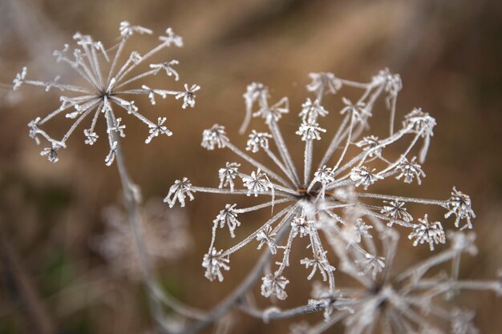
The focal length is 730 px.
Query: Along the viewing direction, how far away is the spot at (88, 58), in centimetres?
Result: The camera is 20.0 cm from the spot at (88, 58).
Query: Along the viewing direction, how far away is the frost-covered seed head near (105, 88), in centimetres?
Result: The camera is 19.0 cm from the frost-covered seed head near (105, 88).
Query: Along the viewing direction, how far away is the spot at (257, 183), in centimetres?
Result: The camera is 18.2 cm from the spot at (257, 183).
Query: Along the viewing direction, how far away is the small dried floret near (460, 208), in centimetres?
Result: The camera is 18.4 cm from the small dried floret near (460, 208).
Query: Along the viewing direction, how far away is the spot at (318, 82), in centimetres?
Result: The camera is 20.7 cm from the spot at (318, 82).
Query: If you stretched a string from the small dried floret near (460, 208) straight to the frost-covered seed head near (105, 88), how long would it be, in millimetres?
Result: I'd say 96 mm.
